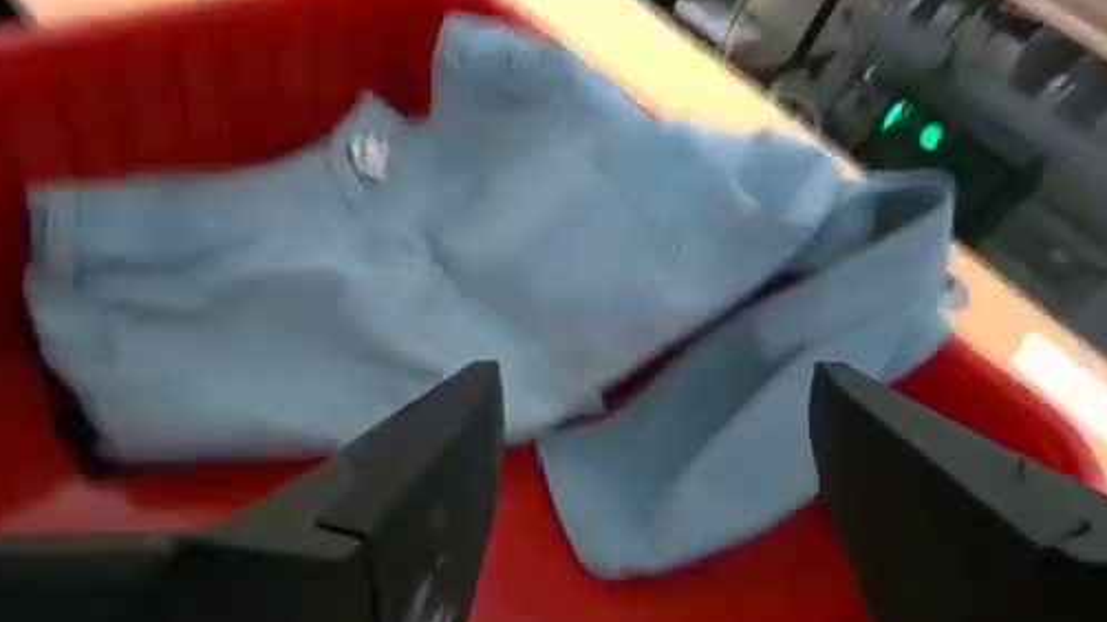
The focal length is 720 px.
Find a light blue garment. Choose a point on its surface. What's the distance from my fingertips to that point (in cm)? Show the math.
Where the fingertips would meet: pixel (662, 395), depth ~ 10.9 cm
Light blue garment: pixel (532, 230), depth ~ 46.7 cm
Ahead = object depth - fingertip depth = 46.7 - 10.9 = 35.8 cm
Right of the fingertips ~ -5.0 cm
Down from the fingertips ~ -4.6 cm
Total distance = sqrt(ahead**2 + right**2 + down**2) = sqrt(35.8**2 + (-5.0)**2 + (-4.6)**2) = 36.4 cm
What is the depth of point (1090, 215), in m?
2.18
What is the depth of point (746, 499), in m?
0.44
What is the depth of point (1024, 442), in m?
0.42
